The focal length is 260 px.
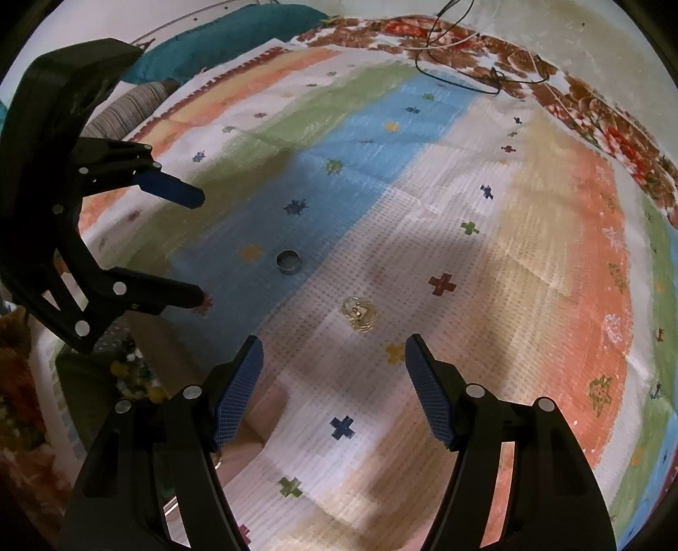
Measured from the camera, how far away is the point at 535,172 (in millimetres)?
229

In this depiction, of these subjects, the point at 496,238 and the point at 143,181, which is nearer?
the point at 143,181

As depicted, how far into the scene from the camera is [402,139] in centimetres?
26.3

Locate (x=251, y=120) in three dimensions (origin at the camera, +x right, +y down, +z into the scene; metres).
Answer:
(-0.127, -0.230, 0.318)

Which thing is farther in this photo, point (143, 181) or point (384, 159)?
point (384, 159)

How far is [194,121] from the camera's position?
0.351 metres

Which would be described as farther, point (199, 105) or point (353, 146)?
point (199, 105)

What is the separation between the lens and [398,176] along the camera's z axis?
231mm

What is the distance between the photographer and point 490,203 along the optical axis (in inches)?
8.13

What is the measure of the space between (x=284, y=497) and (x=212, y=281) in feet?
0.570

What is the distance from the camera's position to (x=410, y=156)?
0.244 metres

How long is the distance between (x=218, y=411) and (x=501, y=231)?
0.234 metres

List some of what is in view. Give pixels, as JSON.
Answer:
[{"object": "thin black cable", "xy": [459, 85]}, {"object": "teal cushion", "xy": [237, 43]}, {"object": "small silver ring", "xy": [289, 262]}]

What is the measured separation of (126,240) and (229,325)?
0.622 ft

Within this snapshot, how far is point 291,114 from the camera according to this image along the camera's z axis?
12.32 inches

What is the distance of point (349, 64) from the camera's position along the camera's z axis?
1.318 ft

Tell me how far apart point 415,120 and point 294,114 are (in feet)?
0.546

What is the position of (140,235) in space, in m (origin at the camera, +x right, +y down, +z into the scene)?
(-0.222, -0.046, 0.228)
